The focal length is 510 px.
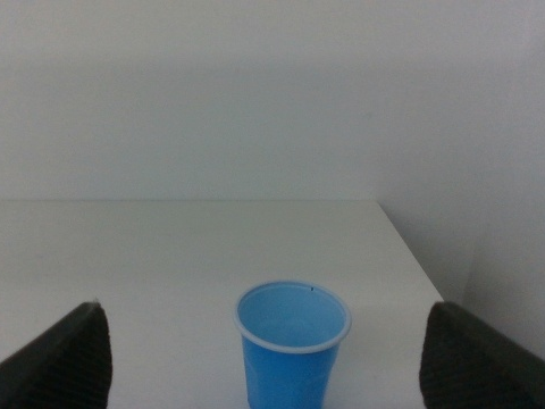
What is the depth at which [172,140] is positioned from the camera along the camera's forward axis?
61.1 centimetres

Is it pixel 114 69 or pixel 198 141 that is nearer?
pixel 114 69

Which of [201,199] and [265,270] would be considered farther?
[201,199]

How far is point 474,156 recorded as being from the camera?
667 millimetres

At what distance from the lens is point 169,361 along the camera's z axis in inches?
14.88

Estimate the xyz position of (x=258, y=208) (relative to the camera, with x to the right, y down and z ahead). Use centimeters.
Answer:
(-1.8, 0.5, 64.6)

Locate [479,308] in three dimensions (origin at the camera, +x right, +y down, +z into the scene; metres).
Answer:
(0.271, 0.137, 0.700)

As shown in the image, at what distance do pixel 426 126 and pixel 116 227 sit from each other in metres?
0.391

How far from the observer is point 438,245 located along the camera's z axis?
71.4 centimetres

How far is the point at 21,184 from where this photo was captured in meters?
0.612

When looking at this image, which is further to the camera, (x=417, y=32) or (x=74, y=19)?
(x=417, y=32)

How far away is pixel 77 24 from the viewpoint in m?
0.545

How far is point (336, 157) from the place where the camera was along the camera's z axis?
2.116 ft

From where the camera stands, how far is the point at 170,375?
0.364 meters

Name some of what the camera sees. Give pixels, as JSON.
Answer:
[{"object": "cup", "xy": [292, 345]}]

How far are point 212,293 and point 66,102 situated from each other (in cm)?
29.3

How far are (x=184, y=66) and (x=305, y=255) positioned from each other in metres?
0.252

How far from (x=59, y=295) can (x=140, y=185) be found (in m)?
0.213
